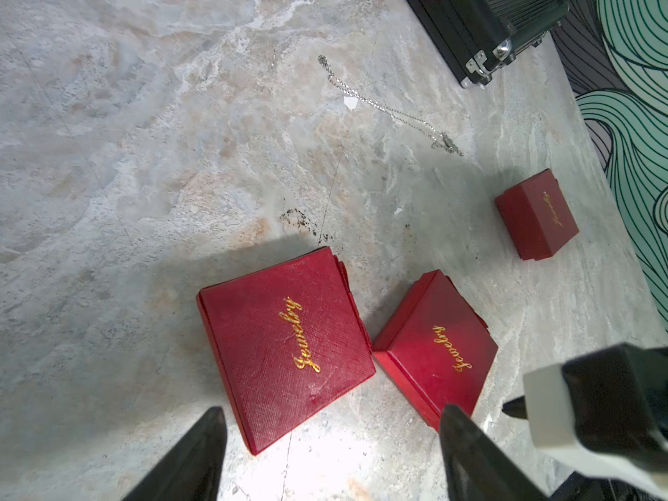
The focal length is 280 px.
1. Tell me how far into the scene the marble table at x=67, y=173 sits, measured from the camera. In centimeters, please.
16.5 centimeters.
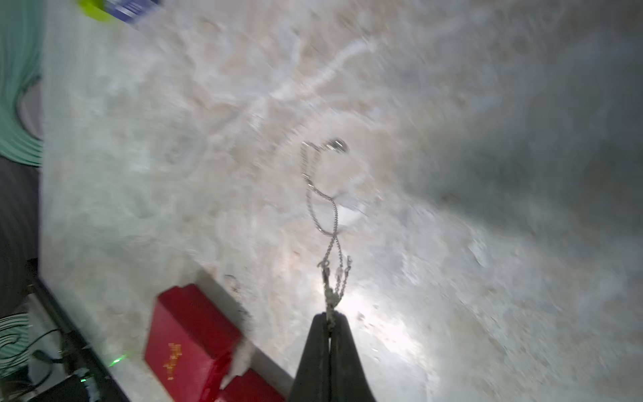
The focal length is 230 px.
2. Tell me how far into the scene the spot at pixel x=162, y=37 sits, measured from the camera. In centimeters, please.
22.4 centimeters.
